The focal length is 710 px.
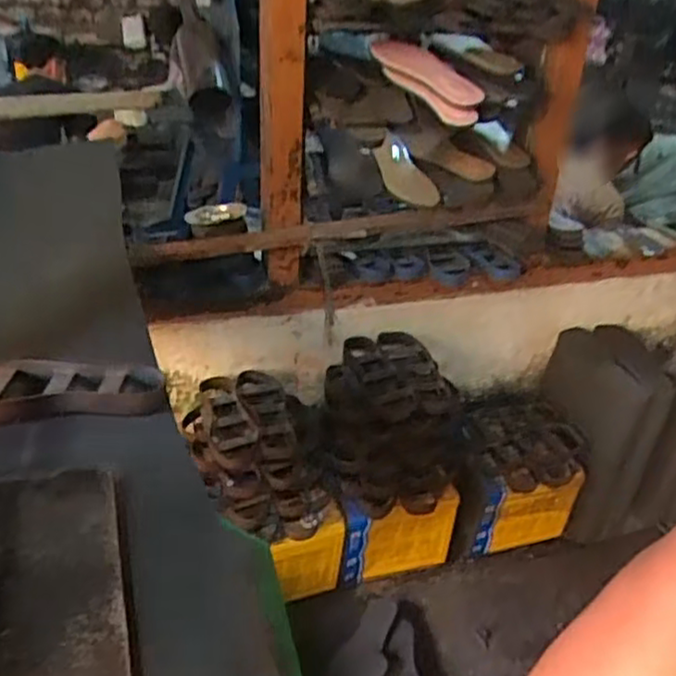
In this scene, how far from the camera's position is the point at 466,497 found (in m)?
1.509

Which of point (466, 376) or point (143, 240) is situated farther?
point (466, 376)

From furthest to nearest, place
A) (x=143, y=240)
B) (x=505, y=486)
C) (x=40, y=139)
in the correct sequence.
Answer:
(x=40, y=139)
(x=505, y=486)
(x=143, y=240)

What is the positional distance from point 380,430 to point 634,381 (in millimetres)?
802

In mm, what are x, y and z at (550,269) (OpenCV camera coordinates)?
(463, -148, 1543)

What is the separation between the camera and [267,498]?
52.67 inches

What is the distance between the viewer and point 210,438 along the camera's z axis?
1286mm

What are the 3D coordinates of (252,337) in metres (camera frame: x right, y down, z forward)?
(-0.168, -0.001, 1.392)

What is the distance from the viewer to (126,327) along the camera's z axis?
1.655 m

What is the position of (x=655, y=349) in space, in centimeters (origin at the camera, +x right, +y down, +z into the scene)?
(81.4, 3.0, 181.8)

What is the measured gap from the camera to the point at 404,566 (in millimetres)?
1570

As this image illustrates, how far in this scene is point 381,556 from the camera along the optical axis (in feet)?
4.992

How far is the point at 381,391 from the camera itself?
1.385 m

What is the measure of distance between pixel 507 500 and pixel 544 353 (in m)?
0.382

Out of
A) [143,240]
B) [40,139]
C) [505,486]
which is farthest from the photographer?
[40,139]

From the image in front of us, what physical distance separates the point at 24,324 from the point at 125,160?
119.1 centimetres

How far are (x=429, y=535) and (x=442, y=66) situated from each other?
37.10 inches

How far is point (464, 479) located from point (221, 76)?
1222mm

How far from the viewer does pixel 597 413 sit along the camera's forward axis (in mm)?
1804

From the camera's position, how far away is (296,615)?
4.965ft

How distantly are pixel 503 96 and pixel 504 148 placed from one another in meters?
0.211

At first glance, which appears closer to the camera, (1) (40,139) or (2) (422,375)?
(2) (422,375)

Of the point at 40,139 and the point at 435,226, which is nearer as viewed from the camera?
the point at 435,226
